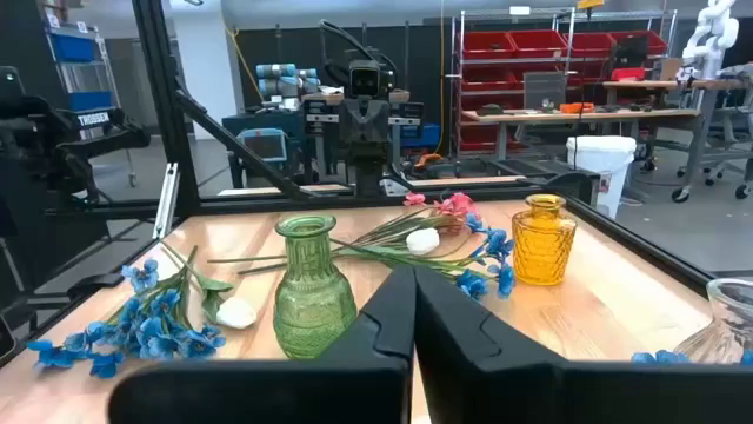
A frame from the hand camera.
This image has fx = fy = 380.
(1) To set a block down between the green vase seen at [314, 305] and the yellow vase seen at [542, 227] in the image, which side of the green vase seen at [314, 305] should it go on, right or left?
Solution: right
(2) If y counts upward from the bottom of the image, does min(y of the yellow vase seen at [542, 227], y of the green vase seen at [314, 305]) equal the y of the yellow vase seen at [542, 227]?
Solution: no
(3) One person says the blue flower seen at [142, 277] is left of the green vase seen at [314, 305] in the camera view; another says right. Which word did the correct person use: right or left?
Solution: left
(4) If the photo were a map with north at the top, would the yellow vase seen at [542, 227] be south of the green vase seen at [314, 305]?
Solution: no
(5) Using only one horizontal arrow key, which one, right or left, walks a crosshair from the blue flower seen at [142, 277] onto the yellow vase seen at [542, 227]?
Solution: right
